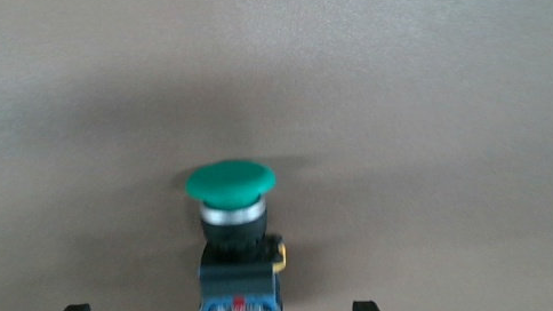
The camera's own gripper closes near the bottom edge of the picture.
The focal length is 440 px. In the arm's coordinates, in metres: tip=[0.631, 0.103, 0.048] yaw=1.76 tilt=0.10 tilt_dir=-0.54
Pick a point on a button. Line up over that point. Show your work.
Button: pixel (232, 244)
Spot straight below the gripper: (230, 276)
Error right in the picture ≈ 0.000 m
Error up in the picture ≈ 0.013 m
Picture right, in the arm's axes = (cos(yaw), sin(yaw)) = (cos(1.76), sin(1.76)) = (-0.188, 0.982)
Picture up, in the arm's axes = (-sin(yaw), cos(yaw)) = (-0.982, -0.188)
Move = error right · picture right + error up · picture up = 0.000 · (-0.188, 0.982) + 0.013 · (-0.982, -0.188) = (-0.013, -0.002) m
New position = tip + move = (0.631, 0.103) + (-0.013, -0.002) = (0.618, 0.101) m
Distance to move = √((-0.013)² + (-0.002)²) = 0.013 m
Lined up before moving (within 0.02 m)? 0.013 < 0.02, so yes
